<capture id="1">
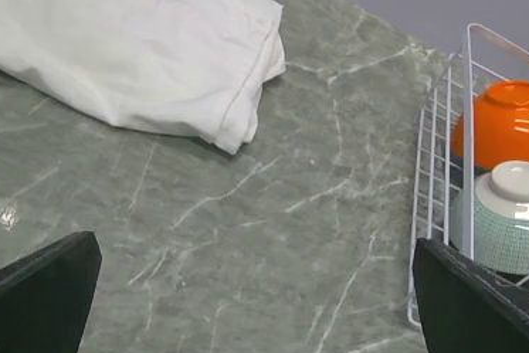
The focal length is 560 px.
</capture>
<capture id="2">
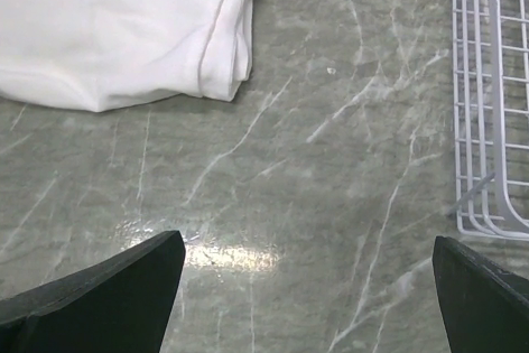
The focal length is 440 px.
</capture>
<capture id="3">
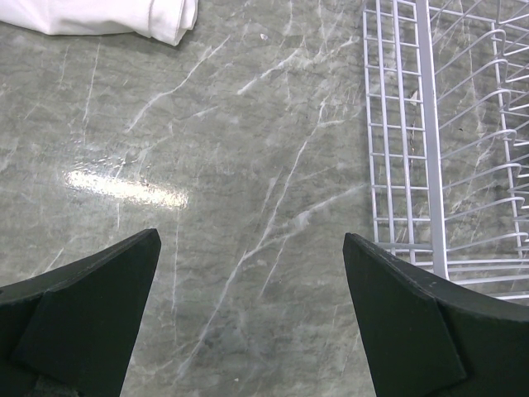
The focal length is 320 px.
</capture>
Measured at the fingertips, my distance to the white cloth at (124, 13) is 21 centimetres.
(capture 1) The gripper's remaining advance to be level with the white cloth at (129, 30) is 31 centimetres.
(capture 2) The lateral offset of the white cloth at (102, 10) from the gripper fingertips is 16 centimetres left.
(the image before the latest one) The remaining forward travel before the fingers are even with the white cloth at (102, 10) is 22 centimetres.
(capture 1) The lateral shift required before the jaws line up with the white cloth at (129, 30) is 12 centimetres left.
